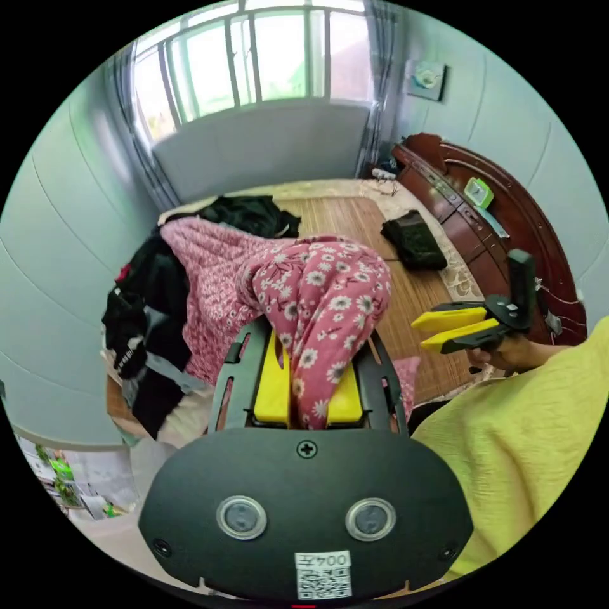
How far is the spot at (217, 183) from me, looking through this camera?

142.3 cm.

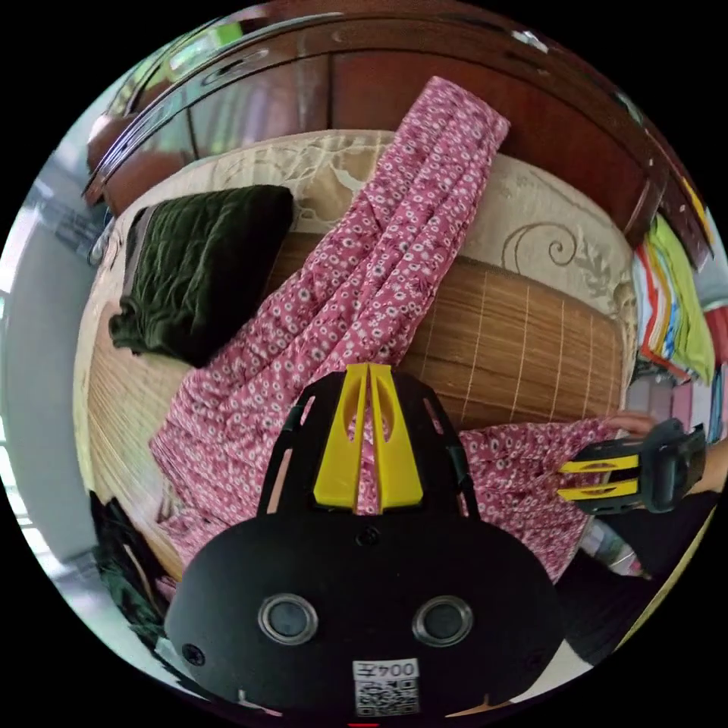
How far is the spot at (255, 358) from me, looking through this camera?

22.2 cm.

